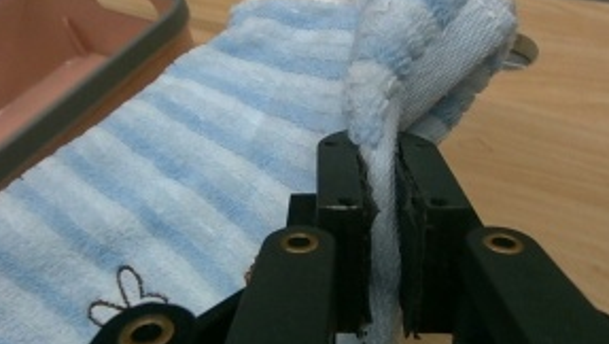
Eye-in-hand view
Q1. Which is at less depth: point 264,109 or point 465,54? Tell me briefly.
A1. Looks like point 465,54.

Q2. Depth comparison between point 378,226 and point 391,86: which is farther? Tell me briefly.
A2. Looks like point 391,86.

Q3. Give me the depth of point 408,153. Answer in a sentence.
A3. Its depth is about 0.095m.

Q4. How far away does point 344,230 sit from the point where this was shot? Tell me briefly.
A4. Maybe 0.079m.

Q5. Determine whether point 5,117 is located at a distance greater than 0.9m from the camera. (yes/no)
A5. No

Q6. If I drew a straight line from point 465,54 to point 344,230, how long would it be? Answer in a sentence.
A6. That's roughly 0.066m.

Q7. Roughly how far is point 5,117 from point 408,153 in the actual scene? Answer in a sentence.
A7. My estimate is 0.399m.

